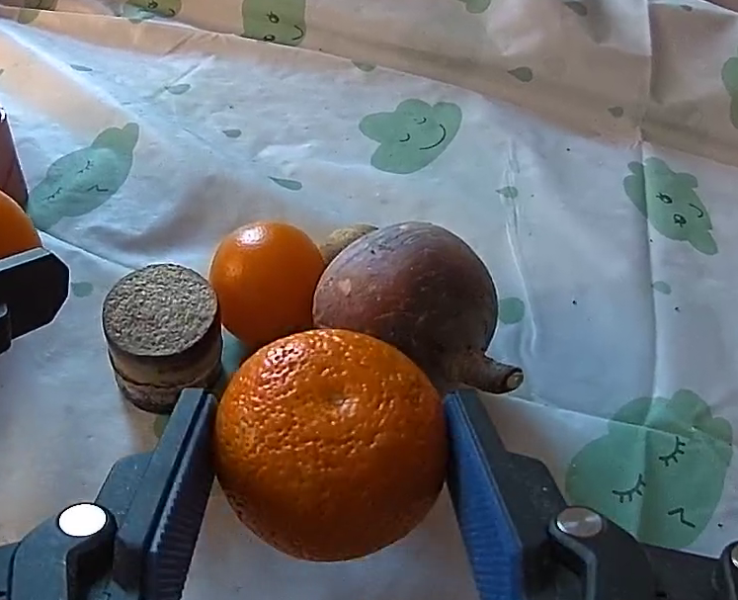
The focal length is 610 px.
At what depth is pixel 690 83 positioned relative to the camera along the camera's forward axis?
0.281 m

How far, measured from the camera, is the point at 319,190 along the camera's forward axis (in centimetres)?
23.8

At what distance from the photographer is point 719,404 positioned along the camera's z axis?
0.170m

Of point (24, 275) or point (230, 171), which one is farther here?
point (230, 171)

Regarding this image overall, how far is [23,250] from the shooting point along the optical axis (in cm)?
12.8

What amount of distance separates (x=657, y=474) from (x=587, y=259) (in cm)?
8.9

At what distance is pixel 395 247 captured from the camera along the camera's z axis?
0.153 m

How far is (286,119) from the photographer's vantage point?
0.906 ft

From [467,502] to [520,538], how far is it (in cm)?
2.2

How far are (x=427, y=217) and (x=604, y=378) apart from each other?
9.1cm

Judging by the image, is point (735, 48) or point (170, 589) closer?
point (170, 589)

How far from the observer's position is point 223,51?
1.049 ft

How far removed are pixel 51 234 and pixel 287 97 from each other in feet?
0.456

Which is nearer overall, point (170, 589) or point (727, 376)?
point (170, 589)

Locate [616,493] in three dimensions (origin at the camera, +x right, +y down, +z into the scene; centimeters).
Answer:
(6.8, 5.3, 15.0)

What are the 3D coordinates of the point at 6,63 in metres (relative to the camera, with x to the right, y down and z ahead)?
(-0.226, -0.145, 0.309)

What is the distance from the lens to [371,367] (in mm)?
112
